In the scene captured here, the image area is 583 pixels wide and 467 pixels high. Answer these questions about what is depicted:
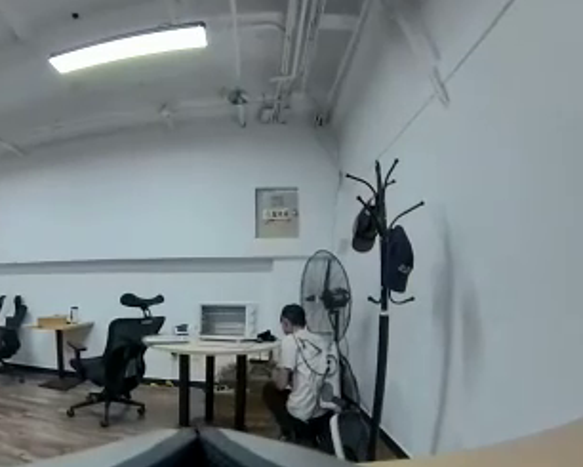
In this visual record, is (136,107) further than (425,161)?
Yes

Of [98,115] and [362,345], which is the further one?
[98,115]

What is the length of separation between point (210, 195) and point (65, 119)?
2.03 metres

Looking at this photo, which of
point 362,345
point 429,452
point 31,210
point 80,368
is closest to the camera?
point 429,452

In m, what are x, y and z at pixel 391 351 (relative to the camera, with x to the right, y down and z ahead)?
(0.749, 0.807, 2.001)

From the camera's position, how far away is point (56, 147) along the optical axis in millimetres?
2915

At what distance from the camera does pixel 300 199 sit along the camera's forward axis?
3.27 m

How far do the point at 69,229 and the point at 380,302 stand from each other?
334.1cm

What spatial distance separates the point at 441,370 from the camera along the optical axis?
4.753 feet

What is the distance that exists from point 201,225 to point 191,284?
0.66 meters

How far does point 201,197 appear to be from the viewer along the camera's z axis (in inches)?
122.05

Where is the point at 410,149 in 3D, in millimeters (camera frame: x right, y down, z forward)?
(778, -546, 1929)

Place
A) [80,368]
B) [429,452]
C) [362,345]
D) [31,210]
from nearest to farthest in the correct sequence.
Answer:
[429,452]
[80,368]
[362,345]
[31,210]

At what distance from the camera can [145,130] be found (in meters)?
3.14

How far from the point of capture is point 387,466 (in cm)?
44.5

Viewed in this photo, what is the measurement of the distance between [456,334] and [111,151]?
370.3 cm

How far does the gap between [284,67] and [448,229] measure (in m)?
2.03

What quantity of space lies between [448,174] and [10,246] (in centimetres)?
451.2

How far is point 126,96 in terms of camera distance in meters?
2.76

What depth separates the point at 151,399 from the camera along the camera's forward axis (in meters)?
2.25

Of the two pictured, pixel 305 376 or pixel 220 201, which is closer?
pixel 305 376

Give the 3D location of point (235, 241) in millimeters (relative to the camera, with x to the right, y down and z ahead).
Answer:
(-593, 74, 3076)

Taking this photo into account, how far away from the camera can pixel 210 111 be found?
3143 mm
